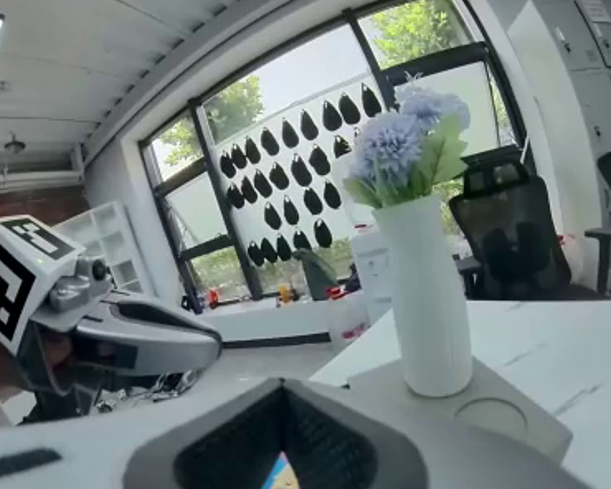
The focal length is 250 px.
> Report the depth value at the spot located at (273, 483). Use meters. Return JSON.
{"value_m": 0.22}
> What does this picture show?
A wrist or gripper camera view of a bright room, with artificial-looking bluish-purple flowers in a white vase on a table, rows of black teardrop-shaped items hanging by a large window, and a grey device with a black-and-white marker on the left.
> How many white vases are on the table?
One white vase
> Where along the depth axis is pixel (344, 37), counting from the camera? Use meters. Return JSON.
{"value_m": 1.79}
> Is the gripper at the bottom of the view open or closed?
The gripper looks closed, with its tips meeting.
